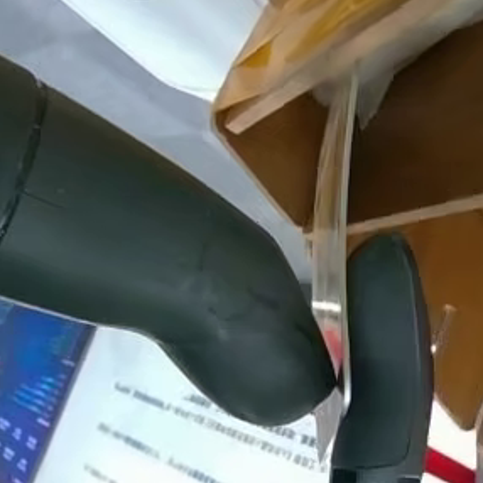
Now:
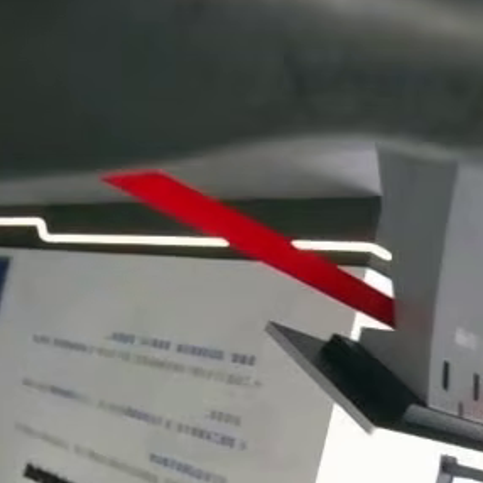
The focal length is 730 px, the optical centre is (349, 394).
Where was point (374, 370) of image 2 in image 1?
out of view
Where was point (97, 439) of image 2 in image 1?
out of view
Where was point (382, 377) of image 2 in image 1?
out of view
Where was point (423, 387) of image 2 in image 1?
out of view
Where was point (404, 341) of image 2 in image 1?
out of view
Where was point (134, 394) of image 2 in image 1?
[202, 457]
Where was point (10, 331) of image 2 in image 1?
[95, 376]
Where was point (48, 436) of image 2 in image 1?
out of view
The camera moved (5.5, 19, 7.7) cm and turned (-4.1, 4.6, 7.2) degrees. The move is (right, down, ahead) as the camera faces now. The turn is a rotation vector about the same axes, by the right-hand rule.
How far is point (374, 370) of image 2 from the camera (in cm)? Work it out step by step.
Same point in image 1: out of view, so can't triangulate
Estimated depth ≈ 122.9 cm
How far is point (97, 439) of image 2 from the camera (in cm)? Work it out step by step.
Same point in image 1: out of view, so can't triangulate
Estimated depth ≈ 412.2 cm
